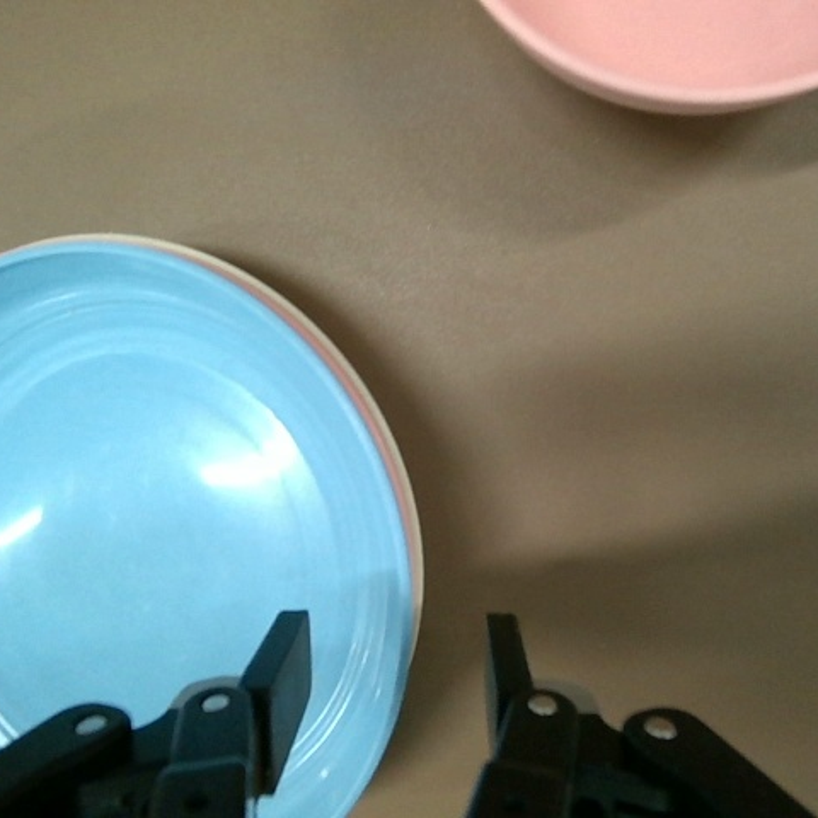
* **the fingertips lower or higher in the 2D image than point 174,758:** Higher
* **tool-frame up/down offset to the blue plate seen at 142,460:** 4 centimetres up
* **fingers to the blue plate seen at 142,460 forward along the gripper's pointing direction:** 5 centimetres
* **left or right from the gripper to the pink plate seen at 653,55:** Right
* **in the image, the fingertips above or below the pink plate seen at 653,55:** Below
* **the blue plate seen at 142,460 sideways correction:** 9 centimetres left
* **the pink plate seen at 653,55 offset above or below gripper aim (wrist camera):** 15 centimetres up
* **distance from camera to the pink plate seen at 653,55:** 17 centimetres
